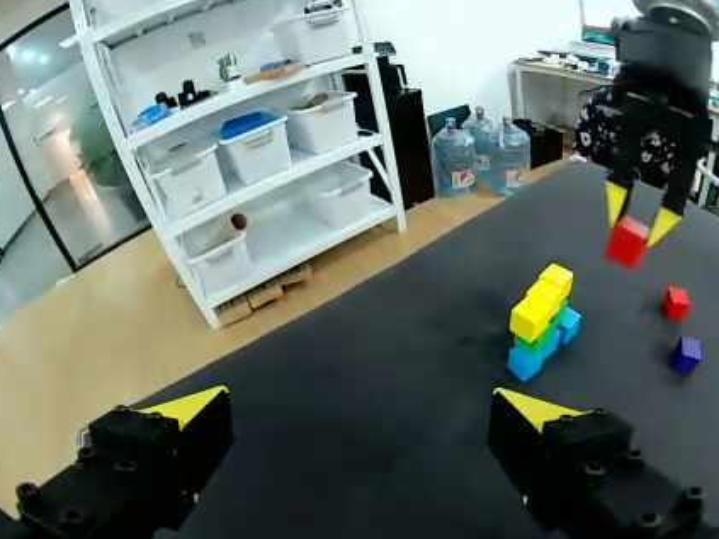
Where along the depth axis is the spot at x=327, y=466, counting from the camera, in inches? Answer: It's roughly 12.8 in from the lens.
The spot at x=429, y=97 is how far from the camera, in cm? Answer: Depth: 211.5 cm.
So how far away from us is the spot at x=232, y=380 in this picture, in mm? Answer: 438 mm.
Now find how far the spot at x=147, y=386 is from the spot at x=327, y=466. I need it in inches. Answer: They're about 57.1 in apart.
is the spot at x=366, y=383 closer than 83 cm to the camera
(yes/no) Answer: yes
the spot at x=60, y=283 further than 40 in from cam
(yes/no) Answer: yes
